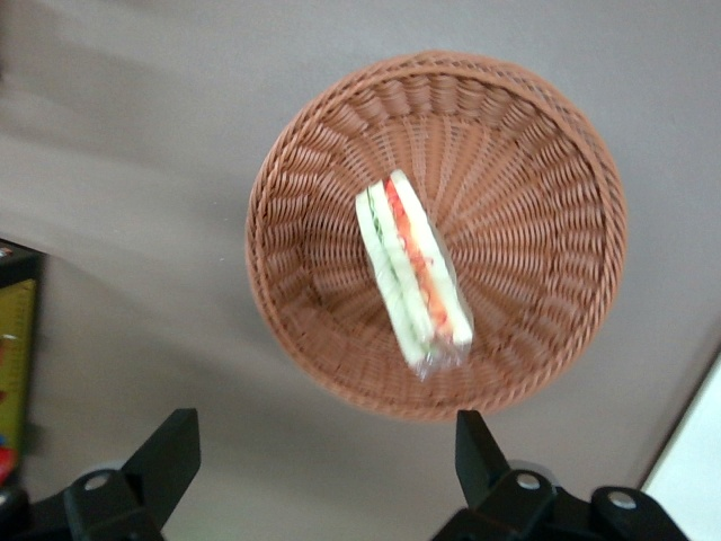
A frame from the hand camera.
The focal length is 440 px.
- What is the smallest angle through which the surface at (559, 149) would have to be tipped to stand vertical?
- 23 deg
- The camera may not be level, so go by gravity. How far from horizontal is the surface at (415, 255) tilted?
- 41 deg
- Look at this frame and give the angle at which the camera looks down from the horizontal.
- 74 deg
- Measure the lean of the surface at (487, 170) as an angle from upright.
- 84 deg
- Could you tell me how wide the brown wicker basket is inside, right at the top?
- 273 mm
